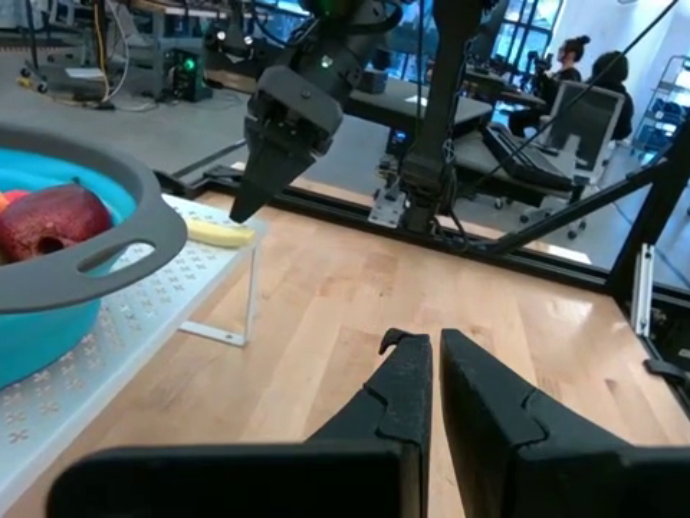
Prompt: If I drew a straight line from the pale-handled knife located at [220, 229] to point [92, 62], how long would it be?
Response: 5027 millimetres

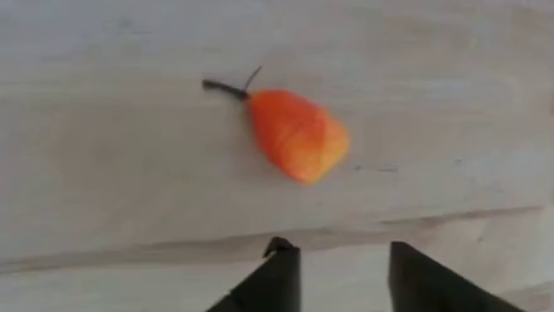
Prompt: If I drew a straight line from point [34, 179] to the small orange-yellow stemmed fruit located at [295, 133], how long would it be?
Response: 78 millimetres

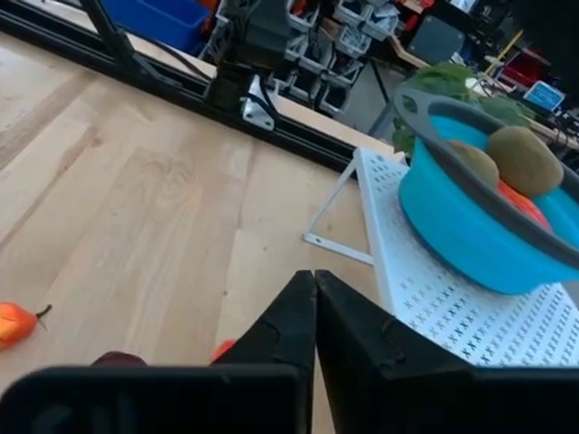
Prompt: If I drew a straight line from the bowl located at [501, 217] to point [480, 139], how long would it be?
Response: 164 millimetres

